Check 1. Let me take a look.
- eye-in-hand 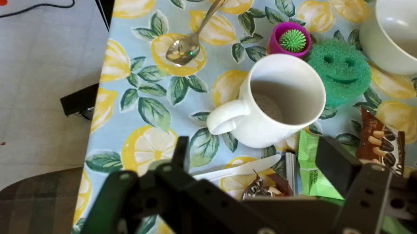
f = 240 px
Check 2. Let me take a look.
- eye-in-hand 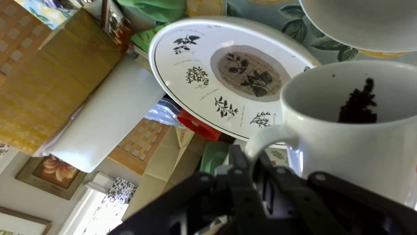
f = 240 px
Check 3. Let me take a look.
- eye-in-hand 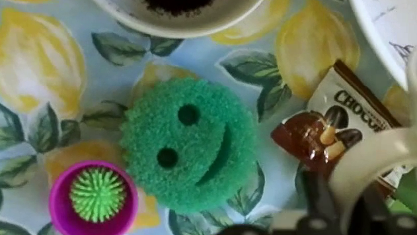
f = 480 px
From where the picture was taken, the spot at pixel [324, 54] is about 0.39 m away.
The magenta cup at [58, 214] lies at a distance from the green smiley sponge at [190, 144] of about 0.10 m.
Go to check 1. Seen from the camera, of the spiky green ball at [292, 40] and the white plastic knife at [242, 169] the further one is the spiky green ball.
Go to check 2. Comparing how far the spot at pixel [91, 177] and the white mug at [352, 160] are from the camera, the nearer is the white mug at [352, 160].
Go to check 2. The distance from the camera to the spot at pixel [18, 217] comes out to 1.39 m.
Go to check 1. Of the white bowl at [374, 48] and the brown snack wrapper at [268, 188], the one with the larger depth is the white bowl.
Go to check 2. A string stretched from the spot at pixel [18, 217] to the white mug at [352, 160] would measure 1.82 m.
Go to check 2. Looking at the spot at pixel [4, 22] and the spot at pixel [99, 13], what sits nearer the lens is the spot at pixel [99, 13].
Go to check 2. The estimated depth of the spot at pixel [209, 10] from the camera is 0.33 m.
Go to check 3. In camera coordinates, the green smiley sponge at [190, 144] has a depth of 0.35 m.
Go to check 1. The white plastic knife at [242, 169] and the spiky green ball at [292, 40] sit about 0.20 m from each other.
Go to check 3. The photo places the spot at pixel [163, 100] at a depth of 0.35 m.
